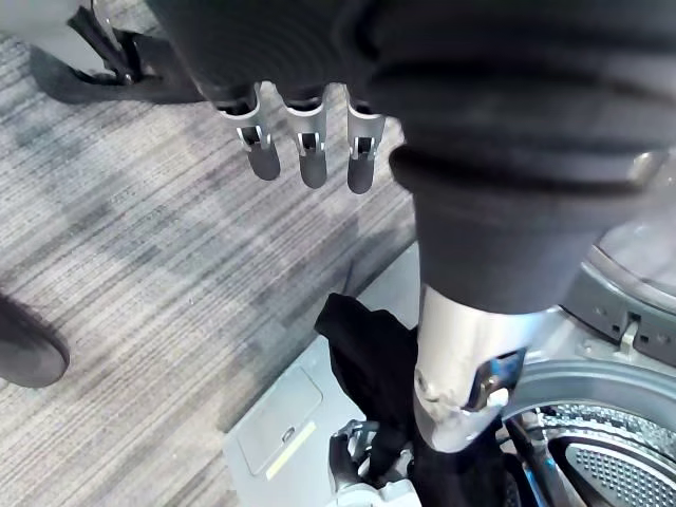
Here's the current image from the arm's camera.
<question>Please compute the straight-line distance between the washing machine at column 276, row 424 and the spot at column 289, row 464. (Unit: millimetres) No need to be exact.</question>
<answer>67</answer>
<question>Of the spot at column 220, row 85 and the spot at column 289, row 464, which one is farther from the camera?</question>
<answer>spot at column 289, row 464</answer>
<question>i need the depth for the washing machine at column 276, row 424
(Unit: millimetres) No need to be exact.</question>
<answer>480</answer>
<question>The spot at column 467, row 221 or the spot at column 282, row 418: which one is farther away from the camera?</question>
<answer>spot at column 282, row 418</answer>
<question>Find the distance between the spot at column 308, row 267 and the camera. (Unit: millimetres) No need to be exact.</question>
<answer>530</answer>
